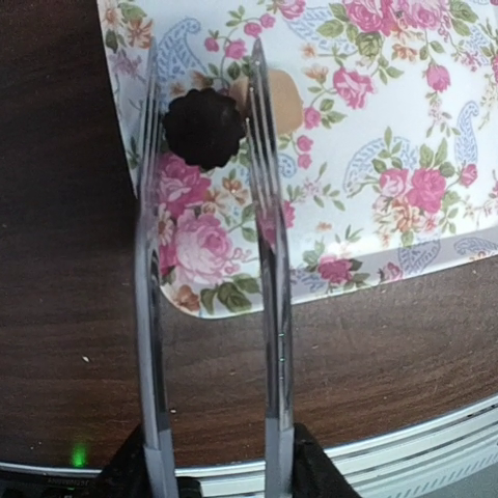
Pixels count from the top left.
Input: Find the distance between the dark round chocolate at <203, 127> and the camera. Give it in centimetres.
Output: 11.6 centimetres
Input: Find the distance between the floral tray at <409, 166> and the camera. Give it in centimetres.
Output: 14.7 centimetres
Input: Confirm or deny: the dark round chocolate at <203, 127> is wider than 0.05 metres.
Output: Nope
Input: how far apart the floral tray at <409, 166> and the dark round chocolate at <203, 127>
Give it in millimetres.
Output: 102 millimetres
